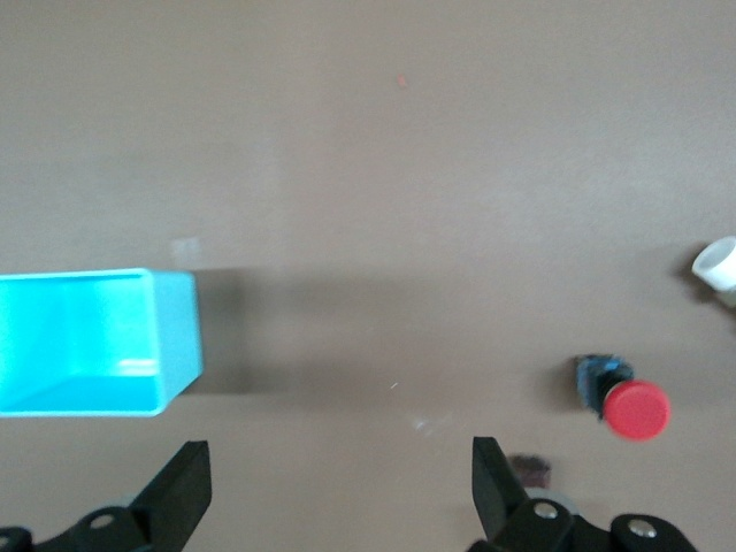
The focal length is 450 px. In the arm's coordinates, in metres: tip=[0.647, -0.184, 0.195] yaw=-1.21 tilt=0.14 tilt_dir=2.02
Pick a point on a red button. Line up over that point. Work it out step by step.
Red button: pixel (637, 411)
Going straight down, the gripper lands at: (394, 329)
Gap right in the picture ≈ 0.163 m
Gap up in the picture ≈ -0.038 m
Picture right, in the arm's axes = (cos(yaw), sin(yaw)) = (cos(-1.21), sin(-1.21)) = (0.353, -0.936)
Picture up, in the arm's axes = (-sin(yaw), cos(yaw)) = (0.936, 0.353)
Move = gap right × picture right + gap up × picture up = 0.163 × (0.353, -0.936) + (-0.038) × (0.936, 0.353) = (0.022, -0.166) m
New position = tip + move = (0.647, -0.184) + (0.022, -0.166) = (0.669, -0.350) m
Length of the move = √(0.022² + (-0.166)²) = 0.167 m
Lined up already (within 0.02 m)? 0.167 ≥ 0.02, so no
